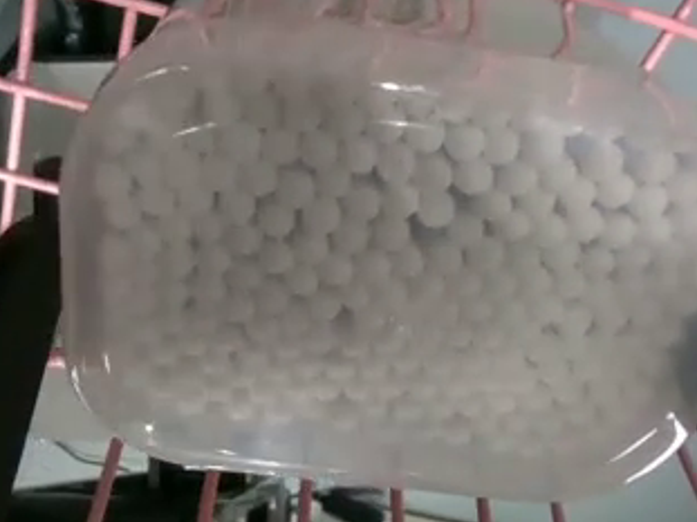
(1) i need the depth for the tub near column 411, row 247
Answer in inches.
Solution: 3.9 inches
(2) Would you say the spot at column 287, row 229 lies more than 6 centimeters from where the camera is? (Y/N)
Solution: Y
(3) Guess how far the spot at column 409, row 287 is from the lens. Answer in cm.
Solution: 10.2 centimeters
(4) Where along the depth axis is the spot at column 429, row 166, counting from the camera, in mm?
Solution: 93 millimeters
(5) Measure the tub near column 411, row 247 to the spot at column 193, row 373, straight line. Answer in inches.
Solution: 1.5 inches
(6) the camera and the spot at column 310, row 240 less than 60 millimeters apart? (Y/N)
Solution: N
